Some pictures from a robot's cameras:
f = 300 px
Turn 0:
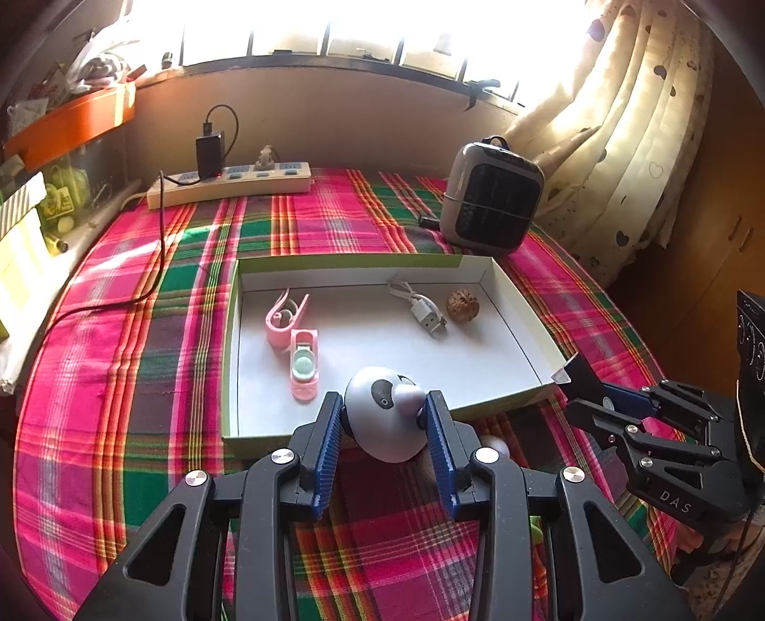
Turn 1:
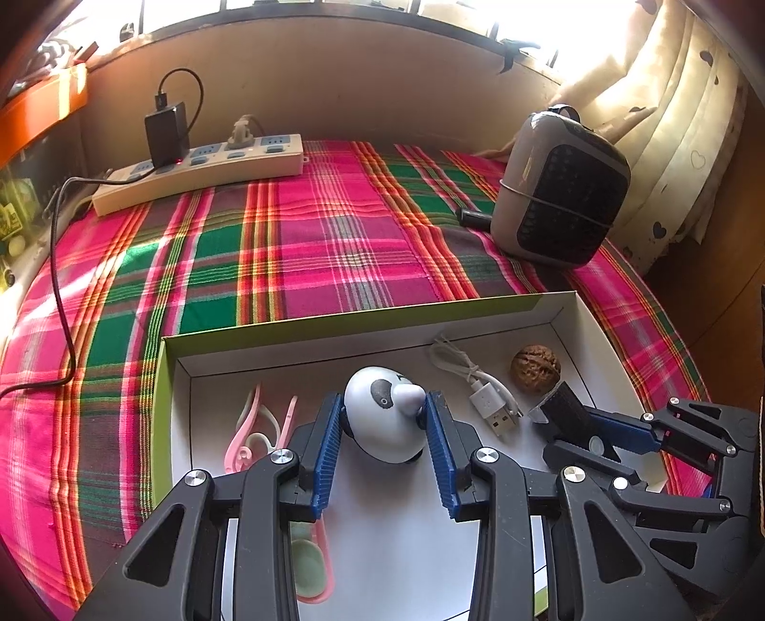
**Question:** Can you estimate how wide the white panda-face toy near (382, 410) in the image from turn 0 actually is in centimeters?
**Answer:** About 2.8 centimetres

